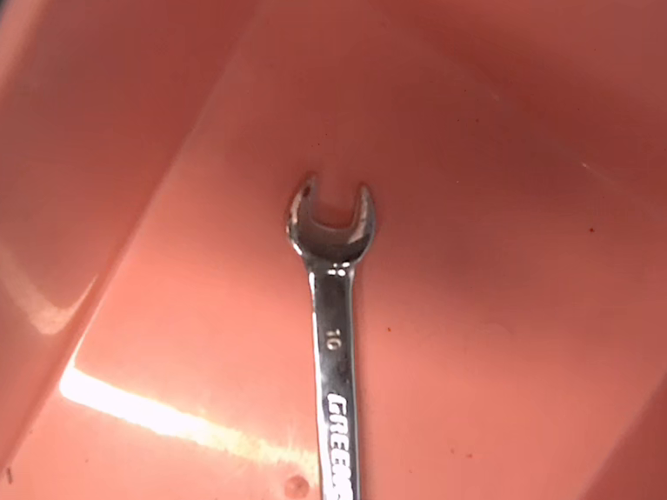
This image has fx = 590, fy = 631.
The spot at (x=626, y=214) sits 15 centimeters from the camera.
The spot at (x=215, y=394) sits 15 centimeters from the camera.
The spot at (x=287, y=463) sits 15 centimeters from the camera.
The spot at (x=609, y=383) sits 15 centimeters from the camera.
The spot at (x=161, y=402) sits 15 centimeters from the camera.
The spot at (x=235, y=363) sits 15 centimeters from the camera.
